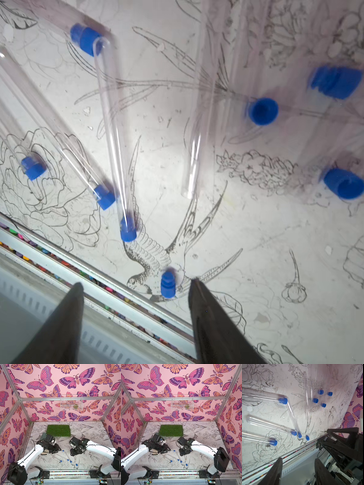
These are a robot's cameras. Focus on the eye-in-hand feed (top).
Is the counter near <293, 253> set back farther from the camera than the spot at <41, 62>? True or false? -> True.
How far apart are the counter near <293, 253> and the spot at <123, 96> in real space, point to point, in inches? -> 7.4 inches.
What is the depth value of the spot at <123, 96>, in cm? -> 15.7 centimeters.
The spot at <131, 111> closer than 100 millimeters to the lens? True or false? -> False.
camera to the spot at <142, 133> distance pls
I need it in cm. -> 16.7 centimeters.
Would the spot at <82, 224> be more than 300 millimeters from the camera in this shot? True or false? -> False.
